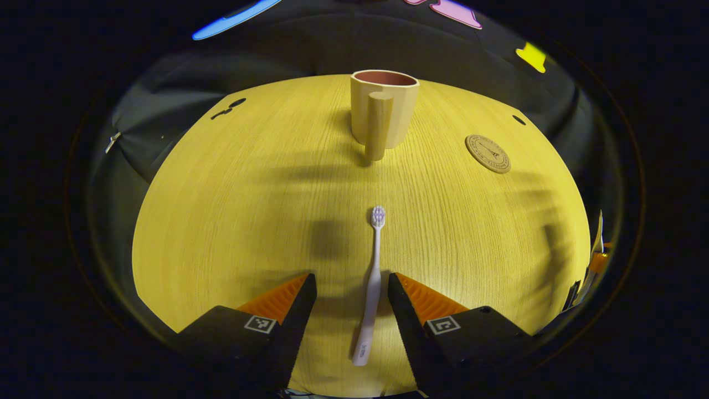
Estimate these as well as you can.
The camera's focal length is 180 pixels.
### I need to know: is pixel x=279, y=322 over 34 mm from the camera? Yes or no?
yes

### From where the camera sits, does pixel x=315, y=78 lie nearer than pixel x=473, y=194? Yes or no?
no

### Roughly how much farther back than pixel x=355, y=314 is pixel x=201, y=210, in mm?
46 mm

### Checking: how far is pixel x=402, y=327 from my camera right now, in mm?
88 mm

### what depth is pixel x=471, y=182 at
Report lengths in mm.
194 mm

